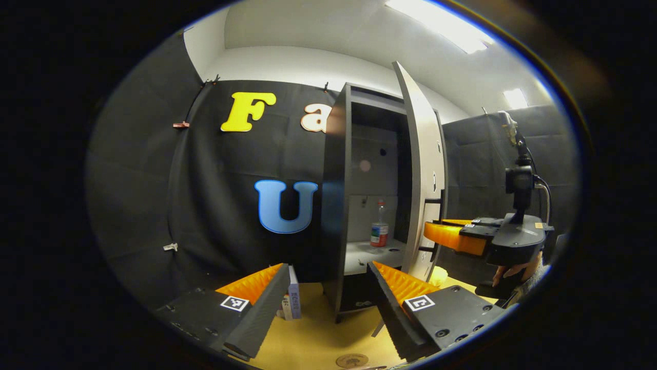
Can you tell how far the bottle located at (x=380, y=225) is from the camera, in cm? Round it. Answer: 56 centimetres
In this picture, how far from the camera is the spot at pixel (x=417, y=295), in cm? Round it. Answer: 8 centimetres
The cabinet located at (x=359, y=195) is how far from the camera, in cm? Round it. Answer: 71 centimetres
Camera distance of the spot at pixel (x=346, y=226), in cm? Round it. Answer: 39 centimetres
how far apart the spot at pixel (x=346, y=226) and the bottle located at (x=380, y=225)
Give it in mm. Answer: 226 millimetres
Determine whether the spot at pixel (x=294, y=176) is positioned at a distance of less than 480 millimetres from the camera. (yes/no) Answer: no
